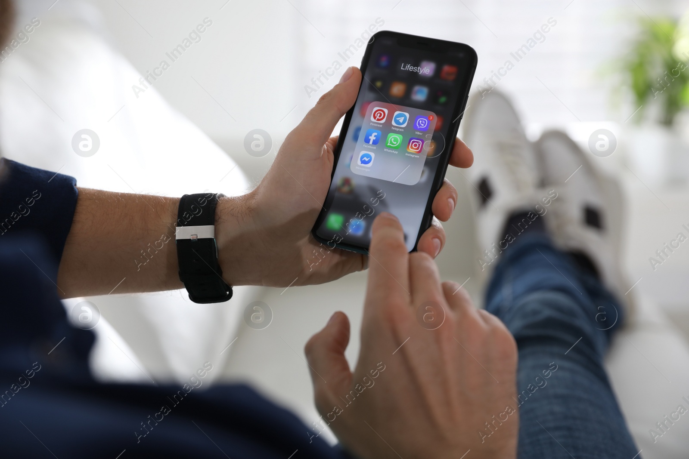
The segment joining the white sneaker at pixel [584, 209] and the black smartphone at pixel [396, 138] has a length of 466 millimeters.
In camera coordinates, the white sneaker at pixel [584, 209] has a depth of 687 millimeters.
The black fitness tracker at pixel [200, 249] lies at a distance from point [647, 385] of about 382 millimeters.
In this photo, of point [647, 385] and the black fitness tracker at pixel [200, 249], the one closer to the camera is the black fitness tracker at pixel [200, 249].
